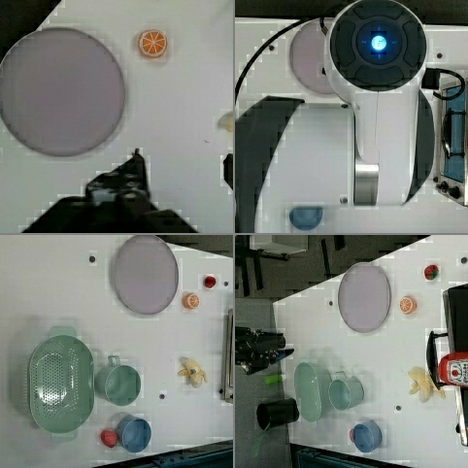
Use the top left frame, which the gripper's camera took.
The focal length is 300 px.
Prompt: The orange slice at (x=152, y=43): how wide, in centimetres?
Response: around 5.1 cm

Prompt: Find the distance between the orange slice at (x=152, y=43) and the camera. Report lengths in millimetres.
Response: around 540 mm

